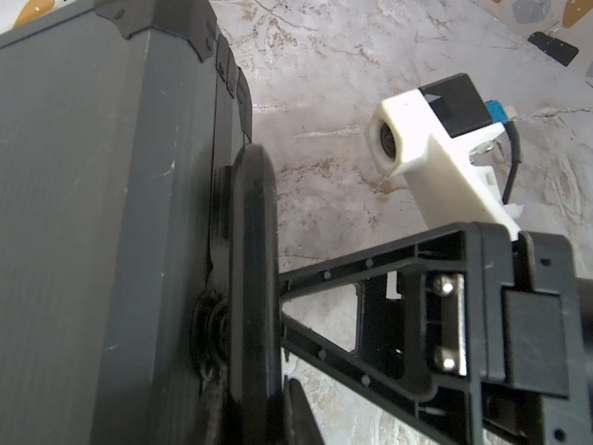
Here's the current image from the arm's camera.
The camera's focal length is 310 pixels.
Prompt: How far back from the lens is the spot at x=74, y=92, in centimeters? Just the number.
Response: 12.0

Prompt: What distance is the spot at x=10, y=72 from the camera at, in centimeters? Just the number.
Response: 14.4

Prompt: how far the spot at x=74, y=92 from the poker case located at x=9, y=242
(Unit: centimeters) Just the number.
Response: 6.3

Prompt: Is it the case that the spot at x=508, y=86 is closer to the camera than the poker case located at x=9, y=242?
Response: nope

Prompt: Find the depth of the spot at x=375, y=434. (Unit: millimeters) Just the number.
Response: 247

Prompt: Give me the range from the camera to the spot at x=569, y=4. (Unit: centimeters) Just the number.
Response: 40.9

